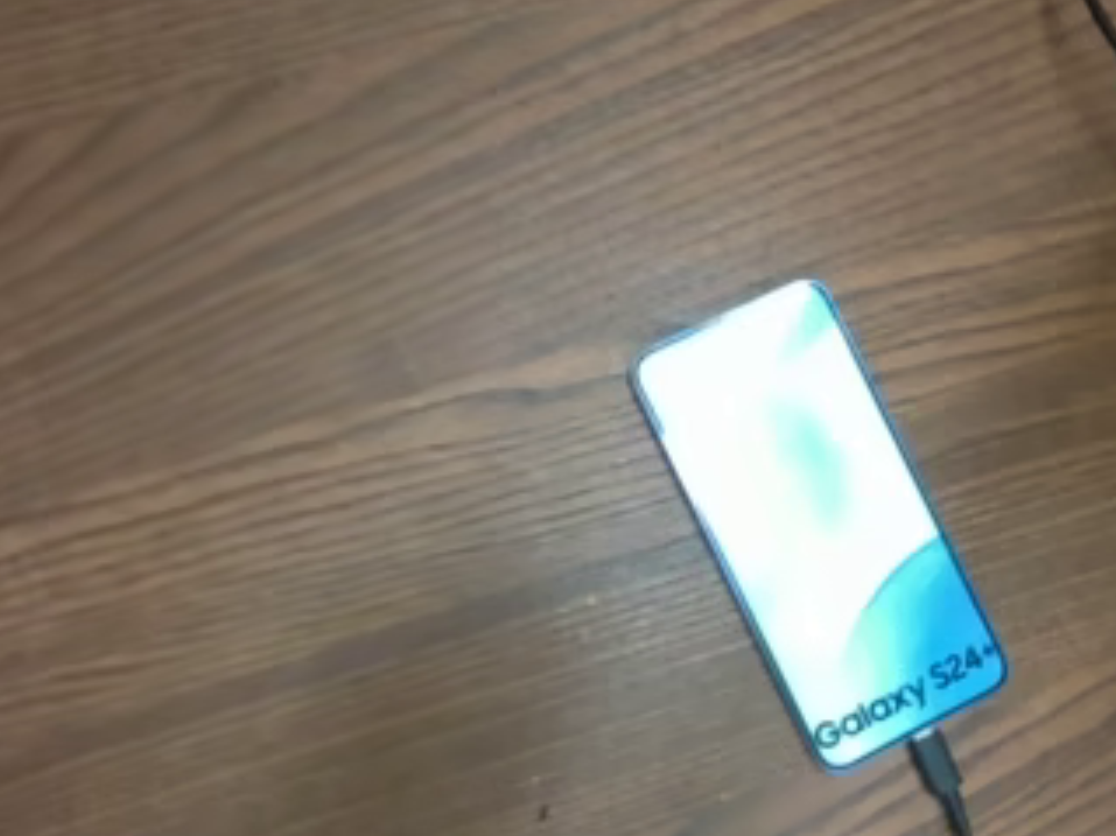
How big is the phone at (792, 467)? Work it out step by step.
Actual size ~ 15.7 cm
Endpoints: (720, 317), (919, 729)
Apparent size = sqrt((919 - 720)**2 + (729 - 317)**2) = 458 px
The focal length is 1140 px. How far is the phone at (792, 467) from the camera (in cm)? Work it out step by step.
Distance = focal length * actual size / apparent size = 1140 * 15.7 / 458 = 39.1 cm
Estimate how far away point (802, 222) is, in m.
0.408
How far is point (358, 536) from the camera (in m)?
0.376
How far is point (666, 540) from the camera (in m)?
0.391
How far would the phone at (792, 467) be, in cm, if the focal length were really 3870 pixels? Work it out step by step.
Distance = focal length * actual size / apparent size = 3870 * 15.7 / 458 = 132.7 cm
